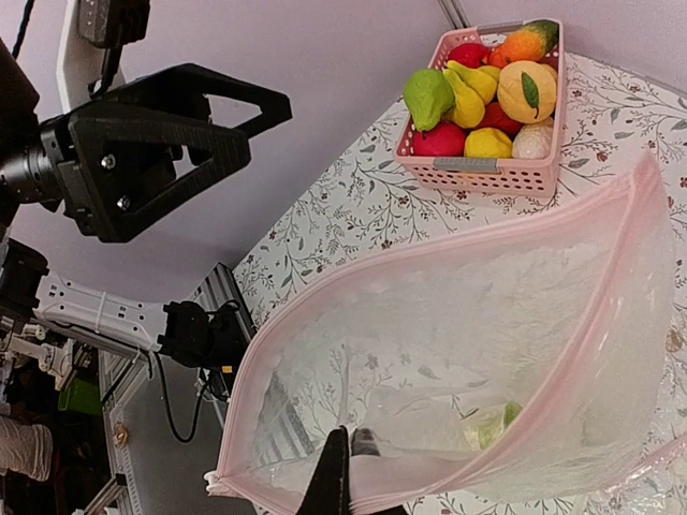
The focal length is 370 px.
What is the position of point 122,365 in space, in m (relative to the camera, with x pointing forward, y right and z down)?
(0.824, -0.593, 0.292)

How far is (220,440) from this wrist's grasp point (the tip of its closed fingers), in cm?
53.4

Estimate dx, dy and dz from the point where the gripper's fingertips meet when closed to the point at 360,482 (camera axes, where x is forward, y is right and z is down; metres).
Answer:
(-0.026, 0.002, -0.004)

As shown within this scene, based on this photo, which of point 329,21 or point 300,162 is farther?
point 300,162

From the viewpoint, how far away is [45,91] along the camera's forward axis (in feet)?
1.275

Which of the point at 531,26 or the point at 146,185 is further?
the point at 531,26

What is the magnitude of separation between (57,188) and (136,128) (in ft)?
0.328

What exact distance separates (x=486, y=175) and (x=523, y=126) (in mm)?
86

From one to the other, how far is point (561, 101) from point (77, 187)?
0.472 metres

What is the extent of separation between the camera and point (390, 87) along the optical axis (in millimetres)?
695

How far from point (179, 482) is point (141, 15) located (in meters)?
0.687

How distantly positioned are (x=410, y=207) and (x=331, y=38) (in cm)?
34.7

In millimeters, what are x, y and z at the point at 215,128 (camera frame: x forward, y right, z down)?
(137, -53, -52)

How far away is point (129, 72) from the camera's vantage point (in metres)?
0.447

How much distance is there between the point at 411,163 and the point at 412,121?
84 mm

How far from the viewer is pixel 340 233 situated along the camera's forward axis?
57.4 centimetres

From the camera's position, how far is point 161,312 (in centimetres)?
46.9

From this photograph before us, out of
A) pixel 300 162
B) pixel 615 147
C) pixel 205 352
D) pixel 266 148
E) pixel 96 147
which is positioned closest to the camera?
pixel 96 147

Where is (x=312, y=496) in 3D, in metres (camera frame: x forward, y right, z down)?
(0.062, -0.006, 0.048)

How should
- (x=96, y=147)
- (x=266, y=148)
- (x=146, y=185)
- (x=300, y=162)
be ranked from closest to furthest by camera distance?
(x=96, y=147)
(x=146, y=185)
(x=266, y=148)
(x=300, y=162)

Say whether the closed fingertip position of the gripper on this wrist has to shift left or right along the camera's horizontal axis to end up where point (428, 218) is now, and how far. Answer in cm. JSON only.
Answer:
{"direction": "right", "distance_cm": 11.3}

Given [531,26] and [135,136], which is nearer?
[135,136]

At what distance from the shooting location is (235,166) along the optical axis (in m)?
0.146

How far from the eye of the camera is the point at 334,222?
0.593 meters

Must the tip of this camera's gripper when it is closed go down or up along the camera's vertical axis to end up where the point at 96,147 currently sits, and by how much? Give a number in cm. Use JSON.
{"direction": "up", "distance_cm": 9.9}

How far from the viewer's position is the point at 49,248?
52.4 cm

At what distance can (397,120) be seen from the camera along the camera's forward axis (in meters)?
0.622
